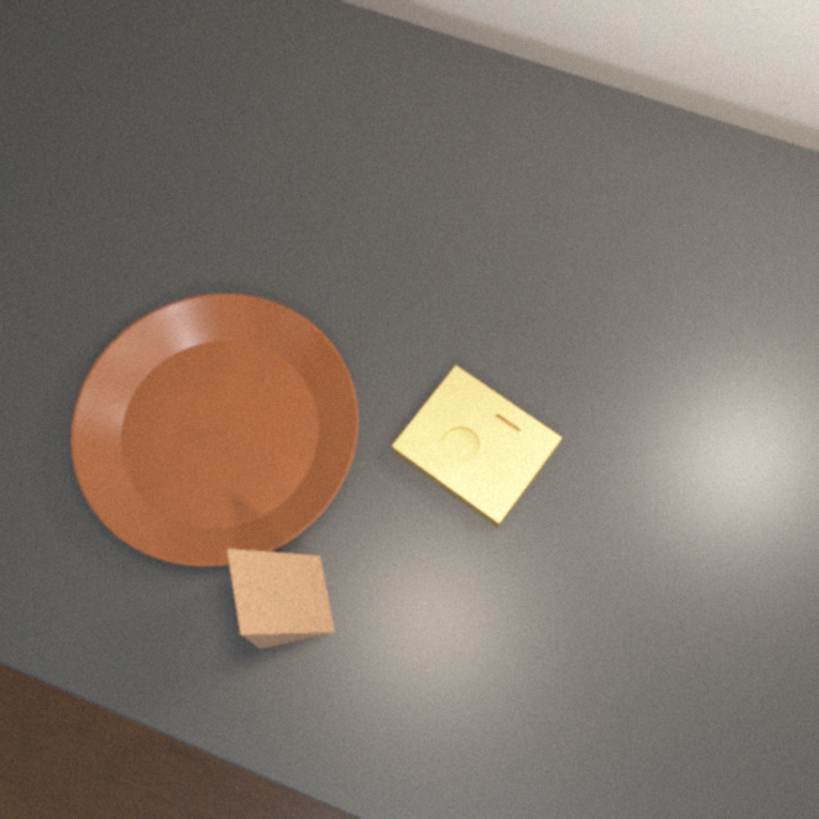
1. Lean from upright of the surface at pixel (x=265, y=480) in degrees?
90 deg
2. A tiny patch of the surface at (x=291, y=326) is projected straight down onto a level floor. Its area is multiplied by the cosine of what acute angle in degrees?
32 deg
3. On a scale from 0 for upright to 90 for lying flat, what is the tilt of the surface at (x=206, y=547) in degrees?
58 deg
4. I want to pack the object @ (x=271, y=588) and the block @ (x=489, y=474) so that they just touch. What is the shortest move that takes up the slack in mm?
114 mm
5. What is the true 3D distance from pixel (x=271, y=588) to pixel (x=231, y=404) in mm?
199 mm
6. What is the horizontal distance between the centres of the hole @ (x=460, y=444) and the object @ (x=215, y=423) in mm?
223 mm
